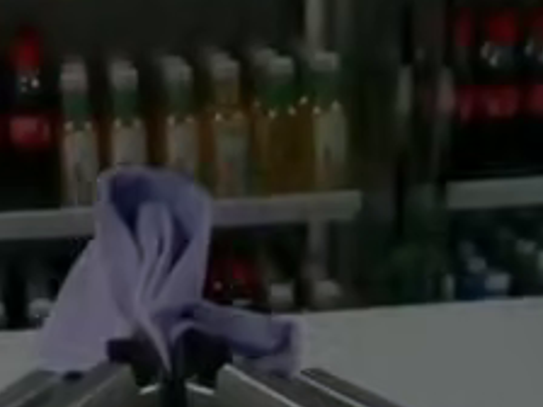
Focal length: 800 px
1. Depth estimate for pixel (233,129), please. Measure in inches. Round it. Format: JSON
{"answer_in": 45}
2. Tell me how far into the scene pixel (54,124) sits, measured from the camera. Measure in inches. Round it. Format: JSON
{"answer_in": 43}
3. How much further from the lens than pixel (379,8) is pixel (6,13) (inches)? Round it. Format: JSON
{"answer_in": 9}
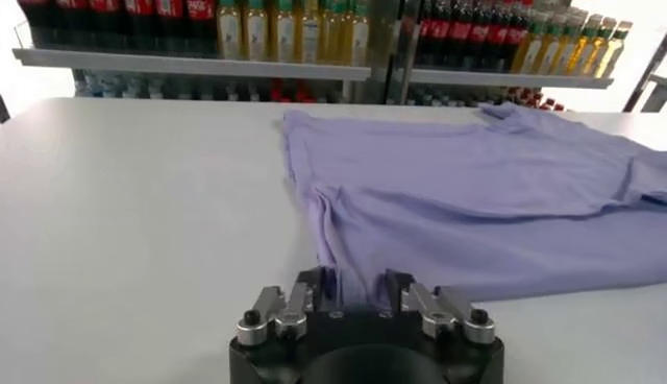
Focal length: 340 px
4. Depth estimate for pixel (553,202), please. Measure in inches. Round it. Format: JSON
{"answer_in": 14}
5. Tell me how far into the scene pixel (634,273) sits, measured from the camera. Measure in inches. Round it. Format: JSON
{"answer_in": 10}
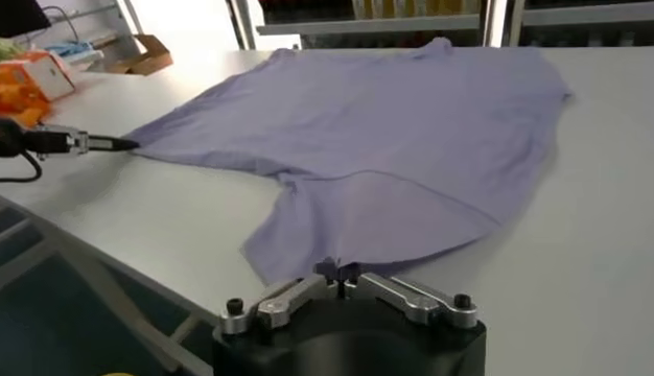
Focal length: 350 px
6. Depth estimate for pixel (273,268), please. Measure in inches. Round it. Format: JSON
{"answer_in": 11}
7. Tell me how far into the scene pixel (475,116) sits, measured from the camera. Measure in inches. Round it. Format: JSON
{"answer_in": 17}
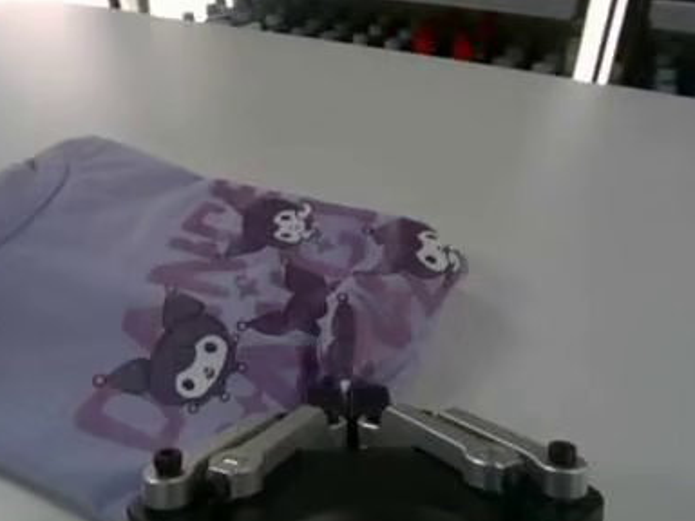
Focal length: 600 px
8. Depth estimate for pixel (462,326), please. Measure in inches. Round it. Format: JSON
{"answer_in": 11}
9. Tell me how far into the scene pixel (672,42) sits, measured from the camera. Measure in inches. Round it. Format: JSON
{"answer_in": 43}
